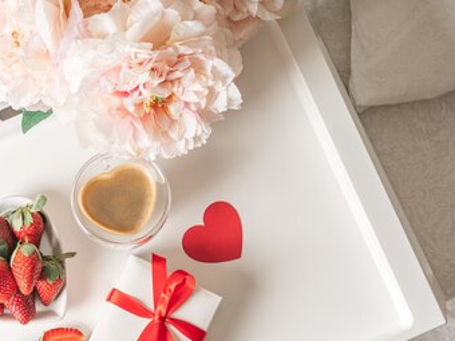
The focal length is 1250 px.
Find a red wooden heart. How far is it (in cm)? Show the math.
Location: (216, 236)
Edges: (193, 258), (236, 210)
Size in the image = √((236 − 193)² + (258 − 210)²) = 64 px
True size ≈ 5.9 cm
Distance from the camera = focal length × true size ÷ size in the image = 1250 × 5.9 ÷ 64 = 115.2 cm
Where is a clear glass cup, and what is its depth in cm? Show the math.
Location: (151, 219)
Edges: (74, 181), (165, 221)
Size in the image = √((165 − 74)² + (221 − 181)²) = 99 px
True size ≈ 8.9 cm
Distance from the camera = focal length × true size ÷ size in the image = 1250 × 8.9 ÷ 99 = 112.4 cm
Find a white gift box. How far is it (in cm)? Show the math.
Location: (133, 325)
Edges: (101, 312), (206, 329)
Size in the image = √((206 − 101)² + (329 − 312)²) = 106 px
True size ≈ 9.5 cm
Distance from the camera = focal length × true size ÷ size in the image = 1250 × 9.5 ÷ 106 = 112.0 cm
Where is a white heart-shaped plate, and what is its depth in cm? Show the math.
Location: (44, 248)
Edges: (18, 195), (31, 322)
Size in the image = √((31 − 18)² + (322 − 195)²) = 128 px
True size ≈ 11.5 cm
Distance from the camera = focal length × true size ÷ size in the image = 1250 × 11.5 ÷ 128 = 112.3 cm
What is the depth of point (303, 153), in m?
1.149
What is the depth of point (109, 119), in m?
1.001
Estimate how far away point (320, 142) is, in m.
1.149
